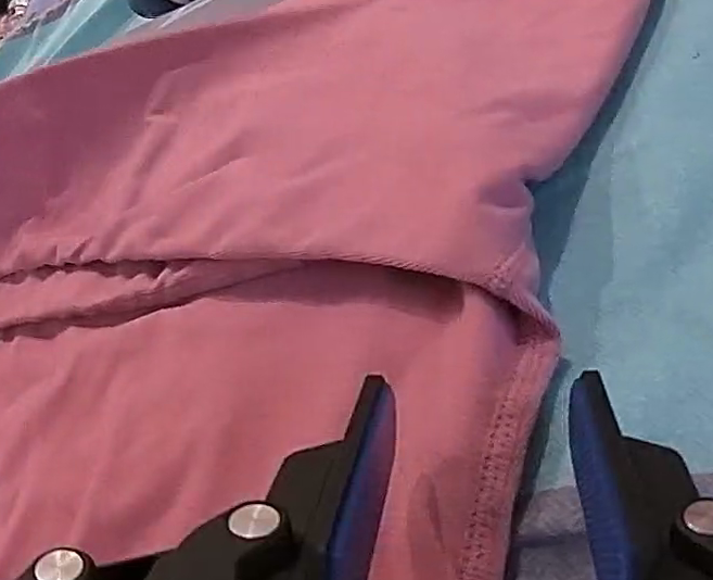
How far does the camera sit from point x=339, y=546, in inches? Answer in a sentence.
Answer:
The distance between the lens and point x=339, y=546 is 3.3 inches.
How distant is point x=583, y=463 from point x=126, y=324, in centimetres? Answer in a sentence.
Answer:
The 3D distance between point x=126, y=324 and point x=583, y=463 comes to 17.5 centimetres.
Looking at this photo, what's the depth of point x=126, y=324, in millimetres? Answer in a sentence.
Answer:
Along the camera's viewing axis, point x=126, y=324 is 228 millimetres out.
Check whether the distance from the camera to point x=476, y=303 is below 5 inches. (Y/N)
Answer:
N
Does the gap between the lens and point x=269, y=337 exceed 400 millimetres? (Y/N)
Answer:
N
